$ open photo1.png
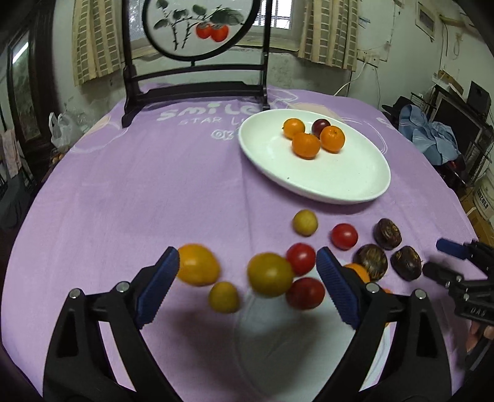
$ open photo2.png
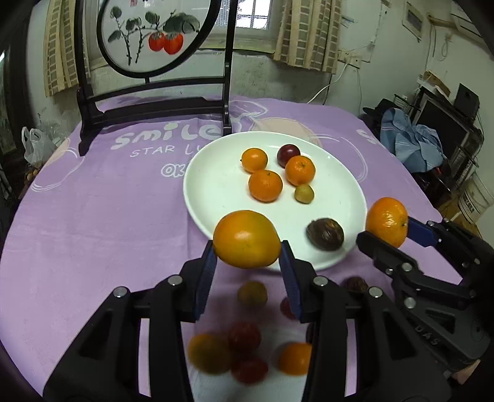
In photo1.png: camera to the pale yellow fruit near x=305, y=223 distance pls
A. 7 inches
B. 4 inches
A
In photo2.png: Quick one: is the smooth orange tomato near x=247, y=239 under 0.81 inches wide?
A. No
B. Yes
A
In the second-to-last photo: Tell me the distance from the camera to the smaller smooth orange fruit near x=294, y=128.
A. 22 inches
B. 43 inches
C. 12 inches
C
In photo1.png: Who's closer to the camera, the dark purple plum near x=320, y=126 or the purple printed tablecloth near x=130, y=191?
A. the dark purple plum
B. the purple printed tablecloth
B
